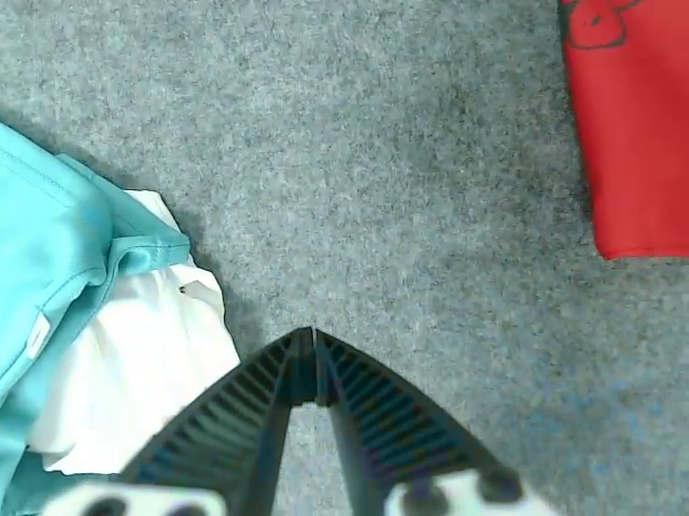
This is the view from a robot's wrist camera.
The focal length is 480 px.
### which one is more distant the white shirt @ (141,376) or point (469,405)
point (469,405)

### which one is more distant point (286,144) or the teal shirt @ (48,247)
point (286,144)

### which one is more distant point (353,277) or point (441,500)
point (353,277)

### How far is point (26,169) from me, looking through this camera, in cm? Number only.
23.4

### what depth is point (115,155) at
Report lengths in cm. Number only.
24.8

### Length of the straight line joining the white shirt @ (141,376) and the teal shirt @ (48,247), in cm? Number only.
6.8

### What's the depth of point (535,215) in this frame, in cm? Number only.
24.2

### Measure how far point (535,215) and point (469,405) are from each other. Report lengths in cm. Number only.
10.3

